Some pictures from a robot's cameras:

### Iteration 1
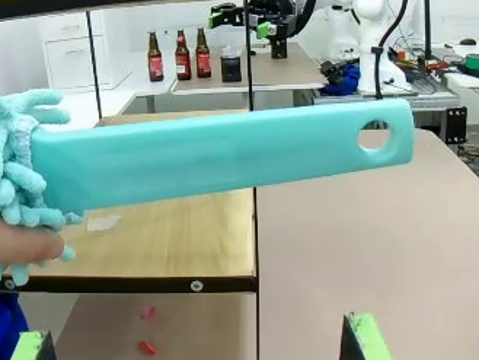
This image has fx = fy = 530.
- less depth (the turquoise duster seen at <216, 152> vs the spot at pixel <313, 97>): the turquoise duster seen at <216, 152>
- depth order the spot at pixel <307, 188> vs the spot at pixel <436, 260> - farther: the spot at pixel <307, 188>
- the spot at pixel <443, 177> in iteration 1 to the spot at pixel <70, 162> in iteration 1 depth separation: 68.7 cm

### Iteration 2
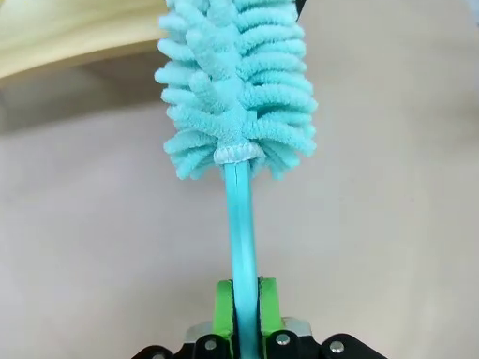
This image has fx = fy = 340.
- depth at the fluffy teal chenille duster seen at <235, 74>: 13.1 cm
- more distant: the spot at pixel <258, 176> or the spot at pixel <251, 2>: the spot at pixel <258, 176>

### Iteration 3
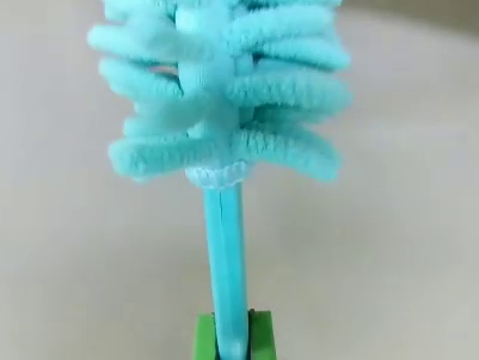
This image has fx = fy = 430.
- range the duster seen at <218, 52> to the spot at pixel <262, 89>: 1.7 cm
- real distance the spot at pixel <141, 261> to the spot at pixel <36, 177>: 11.5 cm
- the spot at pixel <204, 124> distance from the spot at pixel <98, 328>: 28.2 cm
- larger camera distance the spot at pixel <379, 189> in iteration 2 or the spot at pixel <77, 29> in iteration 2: the spot at pixel <379, 189> in iteration 2
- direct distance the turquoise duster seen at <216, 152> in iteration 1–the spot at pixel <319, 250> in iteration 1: 50.3 cm
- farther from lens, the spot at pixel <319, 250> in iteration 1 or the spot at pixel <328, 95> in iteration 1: the spot at pixel <328, 95> in iteration 1
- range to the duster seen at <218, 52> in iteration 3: 12.6 cm
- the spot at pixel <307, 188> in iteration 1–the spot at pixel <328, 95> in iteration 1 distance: 144.2 cm
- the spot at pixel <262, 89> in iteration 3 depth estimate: 12.6 cm
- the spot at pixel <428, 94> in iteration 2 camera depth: 40.5 cm
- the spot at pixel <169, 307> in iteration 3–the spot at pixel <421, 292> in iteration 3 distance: 19.8 cm
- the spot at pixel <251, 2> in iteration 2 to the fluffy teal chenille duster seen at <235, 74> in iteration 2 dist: 3.4 cm
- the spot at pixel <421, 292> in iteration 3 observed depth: 30.5 cm
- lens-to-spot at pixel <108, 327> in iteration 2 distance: 33.4 cm
